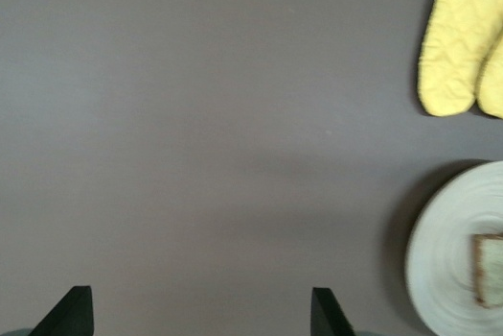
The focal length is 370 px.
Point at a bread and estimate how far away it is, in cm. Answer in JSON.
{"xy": [502, 267], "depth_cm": 57.1}
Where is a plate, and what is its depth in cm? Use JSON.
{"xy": [453, 251], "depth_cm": 58.0}
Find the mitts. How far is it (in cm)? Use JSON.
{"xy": [476, 36], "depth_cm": 53.9}
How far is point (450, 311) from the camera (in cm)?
57.9
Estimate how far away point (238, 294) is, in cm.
55.4
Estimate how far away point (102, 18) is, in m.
0.483
